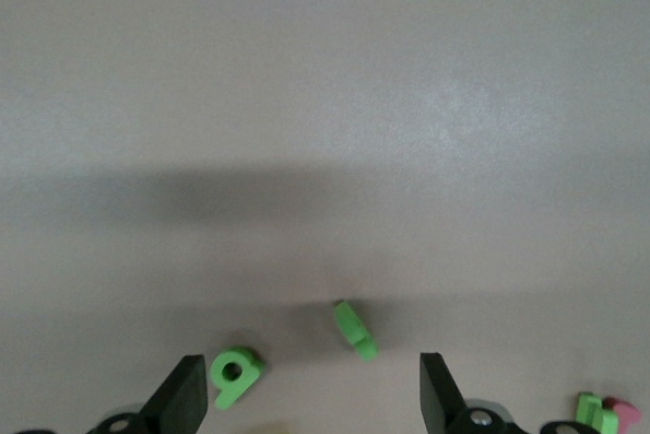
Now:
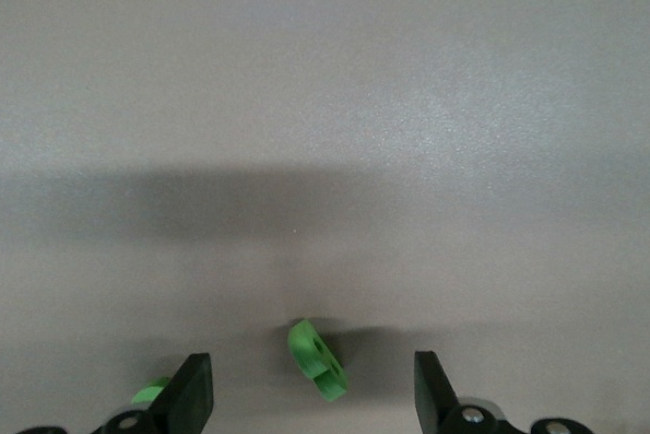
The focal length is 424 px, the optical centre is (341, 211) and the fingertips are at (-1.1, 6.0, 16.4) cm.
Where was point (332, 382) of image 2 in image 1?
[368, 345]
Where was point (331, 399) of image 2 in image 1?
[368, 359]
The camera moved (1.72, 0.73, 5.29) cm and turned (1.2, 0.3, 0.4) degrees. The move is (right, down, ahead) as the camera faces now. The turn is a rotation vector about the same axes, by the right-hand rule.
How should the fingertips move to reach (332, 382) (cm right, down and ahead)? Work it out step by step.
In image 1: (368, 345)
Lens distortion: small
Corrected for the turn = (368, 345) rotated by (-1.2, -0.3, -0.4) degrees = (367, 355)
Shift in x = 367 − 332 = 35 px
Pixels from centre = 367 − 341 = 26 px
Depth = (focal length × move right − pixels from centre × move ahead) ÷ shift = (424 × 1.72 − 26 × 5.29) ÷ 35 = (729.28 − 137.54) ÷ 35 = 591.74 ÷ 35 = 16.9 cm
Right of the camera = (x − centre x) × depth ÷ focal length = (332 − 341) × 16.9 ÷ 424 = -0.4 cm
Down from the camera = (y − centre y) × depth ÷ focal length = (382 − 211) × 16.9 ÷ 424 = 6.8 cm
From the fingertips = (right, down, depth) − fingertips = (-0.4, 6.8, 16.9) − (-1.1, 6.0, 16.4) = (0.7, 0.8, 0.5) cm
Would closing now pinch that exact spot? yes
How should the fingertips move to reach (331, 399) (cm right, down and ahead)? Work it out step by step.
In image 1: (368, 359)
Lens distortion: small
Corrected for the turn = (368, 359) rotated by (-1.2, -0.3, -0.4) degrees = (367, 369)
Shift in x = 367 − 331 = 36 px
Pixels from centre = 367 − 341 = 26 px
Depth = (focal length × move right − pixels from centre × move ahead) ÷ shift = (424 × 1.72 − 26 × 5.29) ÷ 36 = (729.28 − 137.54) ÷ 36 = 591.74 ÷ 36 = 16.4 cm
Right of the camera = (x − centre x) × depth ÷ focal length = (331 − 341) × 16.4 ÷ 424 = -0.4 cm
Down from the camera = (y − centre y) × depth ÷ focal length = (399 − 211) × 16.4 ÷ 424 = 7.3 cm
From the fingertips = (right, down, depth) − fingertips = (-0.4, 7.3, 16.4) − (-1.1, 6.0, 16.4) = (0.7, 1.3, 0.0) cm
Would closing now pinch that exact spot? maybe
